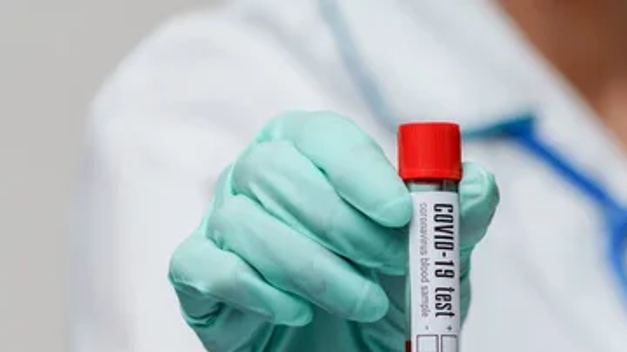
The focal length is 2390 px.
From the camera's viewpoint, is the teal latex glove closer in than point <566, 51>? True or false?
true

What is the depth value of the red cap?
I'd say 0.650 m.

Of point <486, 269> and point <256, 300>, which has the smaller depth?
Point <256, 300> is closest.

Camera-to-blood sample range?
0.644 m.

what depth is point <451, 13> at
Somewhere near 0.922 m.

